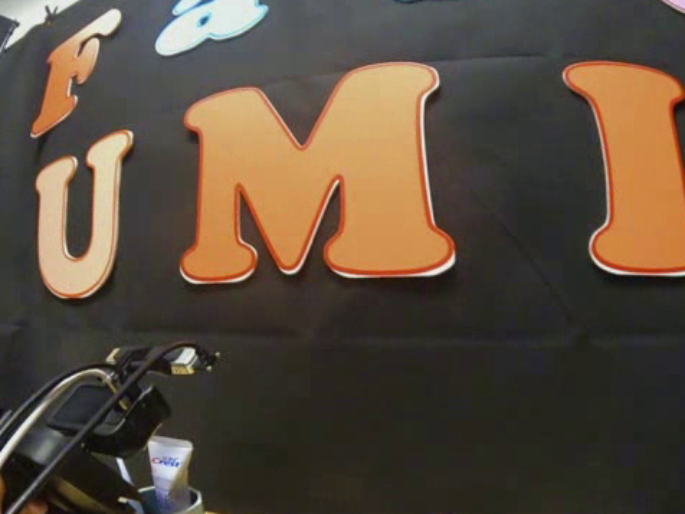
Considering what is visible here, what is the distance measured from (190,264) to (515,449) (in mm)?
487

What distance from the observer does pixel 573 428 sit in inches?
16.53

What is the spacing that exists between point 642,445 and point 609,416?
6.2 cm

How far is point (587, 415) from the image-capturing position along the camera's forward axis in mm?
416

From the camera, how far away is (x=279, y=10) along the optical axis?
62.8 centimetres

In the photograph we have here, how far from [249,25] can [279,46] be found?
0.321 feet

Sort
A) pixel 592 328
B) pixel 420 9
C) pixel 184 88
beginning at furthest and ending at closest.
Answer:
pixel 184 88
pixel 420 9
pixel 592 328

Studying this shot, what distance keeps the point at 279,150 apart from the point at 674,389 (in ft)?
1.846

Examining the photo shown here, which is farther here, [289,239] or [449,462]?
[289,239]

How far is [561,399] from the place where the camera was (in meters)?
0.428

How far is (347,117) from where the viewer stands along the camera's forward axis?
0.543 meters

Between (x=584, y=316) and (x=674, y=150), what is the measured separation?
0.245 m

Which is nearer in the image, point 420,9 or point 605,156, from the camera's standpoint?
point 605,156

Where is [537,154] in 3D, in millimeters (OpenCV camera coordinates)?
(211, -133, 462)

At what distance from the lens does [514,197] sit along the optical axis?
46.4cm

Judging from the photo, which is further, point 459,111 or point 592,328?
point 459,111

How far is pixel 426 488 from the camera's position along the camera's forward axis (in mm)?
469

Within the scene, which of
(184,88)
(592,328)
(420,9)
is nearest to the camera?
(592,328)

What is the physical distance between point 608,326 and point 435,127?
0.308 meters

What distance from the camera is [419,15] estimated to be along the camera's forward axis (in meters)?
0.545

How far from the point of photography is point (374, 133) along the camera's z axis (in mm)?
527

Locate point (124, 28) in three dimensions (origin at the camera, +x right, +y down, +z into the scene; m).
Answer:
(-0.426, -0.558, 0.760)

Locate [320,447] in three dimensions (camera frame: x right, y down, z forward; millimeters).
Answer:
(-25, 261, 514)
